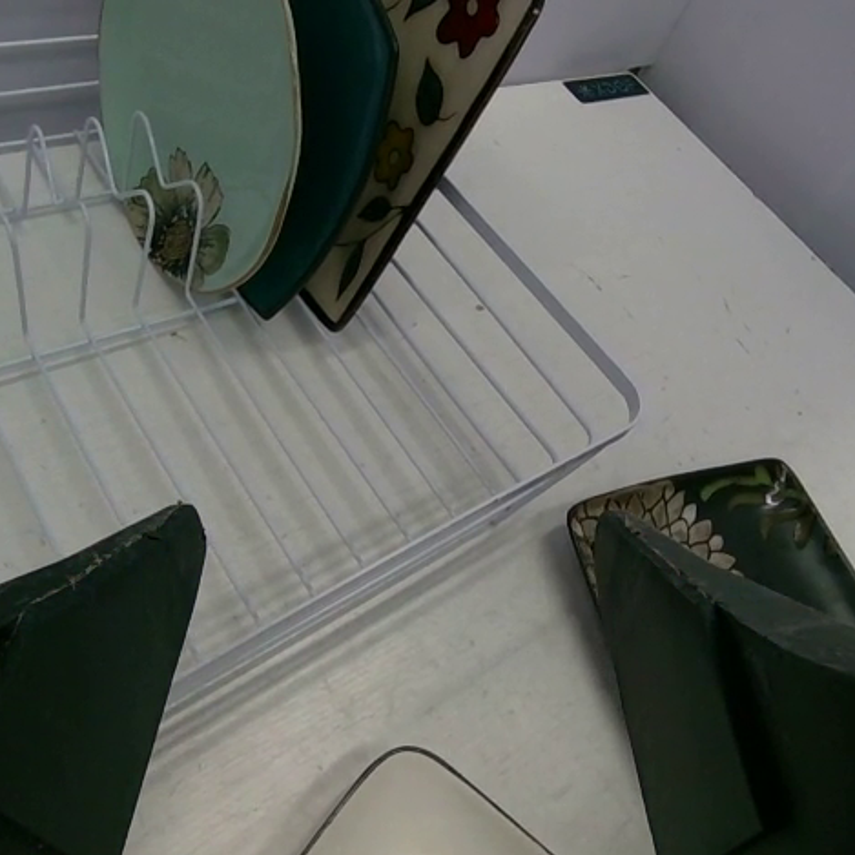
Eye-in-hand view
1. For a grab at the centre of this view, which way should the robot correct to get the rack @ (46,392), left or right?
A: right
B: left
B: left
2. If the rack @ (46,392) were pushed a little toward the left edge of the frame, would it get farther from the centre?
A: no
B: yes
B: yes
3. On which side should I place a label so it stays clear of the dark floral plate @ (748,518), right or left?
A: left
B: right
A: left
